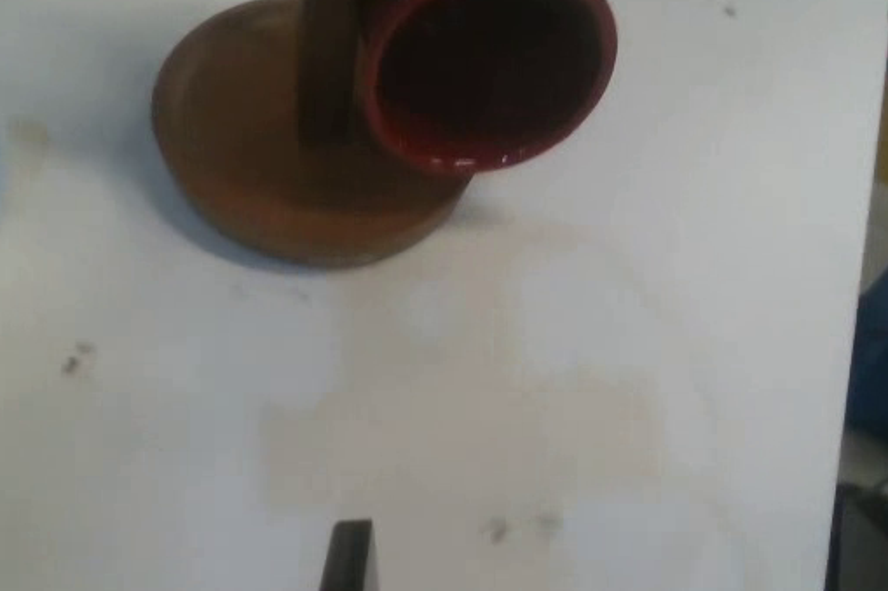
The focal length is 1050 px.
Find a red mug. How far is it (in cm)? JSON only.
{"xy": [489, 40], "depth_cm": 44.3}
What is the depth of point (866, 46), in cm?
54.9
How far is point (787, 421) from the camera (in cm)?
42.8
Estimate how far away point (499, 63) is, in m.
0.441
